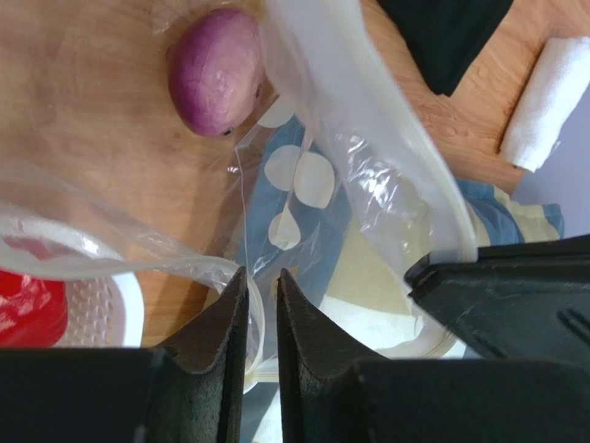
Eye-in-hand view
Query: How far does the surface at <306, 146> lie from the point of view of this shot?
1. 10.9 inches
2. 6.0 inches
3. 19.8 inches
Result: 1. 10.9 inches
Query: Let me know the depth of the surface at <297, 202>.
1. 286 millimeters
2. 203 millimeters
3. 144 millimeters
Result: 1. 286 millimeters
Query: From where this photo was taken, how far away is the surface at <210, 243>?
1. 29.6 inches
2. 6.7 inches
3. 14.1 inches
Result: 3. 14.1 inches
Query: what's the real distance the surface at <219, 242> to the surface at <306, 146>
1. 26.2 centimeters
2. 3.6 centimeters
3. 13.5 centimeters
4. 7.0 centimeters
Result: 3. 13.5 centimeters
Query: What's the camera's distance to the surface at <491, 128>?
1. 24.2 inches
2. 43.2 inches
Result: 1. 24.2 inches
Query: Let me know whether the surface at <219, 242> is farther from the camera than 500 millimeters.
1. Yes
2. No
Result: 2. No
